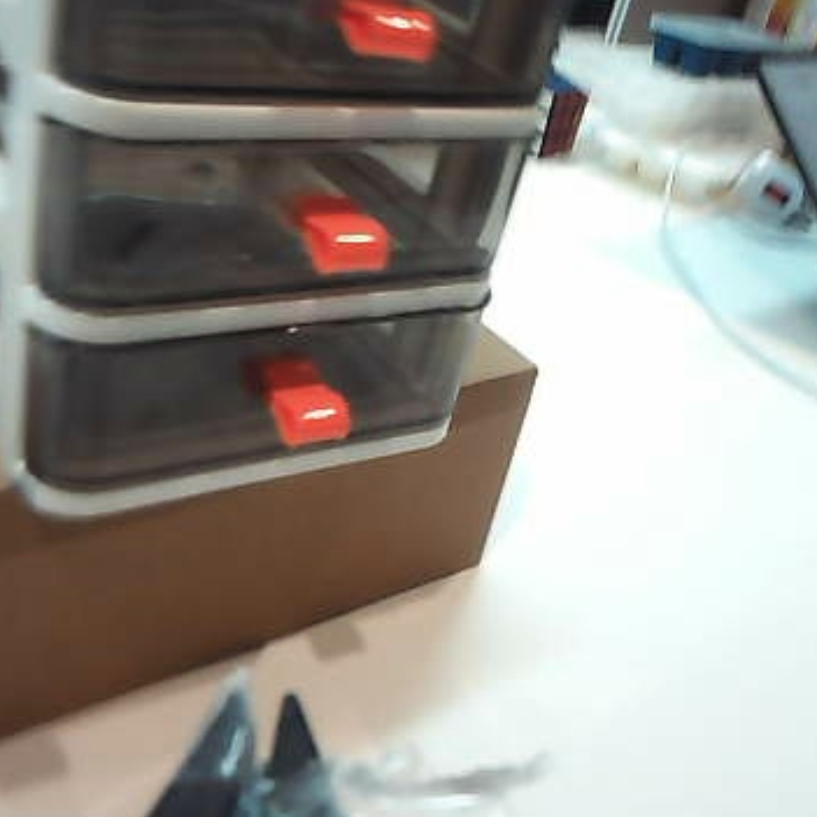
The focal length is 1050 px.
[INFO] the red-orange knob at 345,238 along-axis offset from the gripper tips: 6.2 inches
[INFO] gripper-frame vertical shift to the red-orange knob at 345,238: Down: 1.0 inches
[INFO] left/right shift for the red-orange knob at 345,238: Right: 0.1 inches
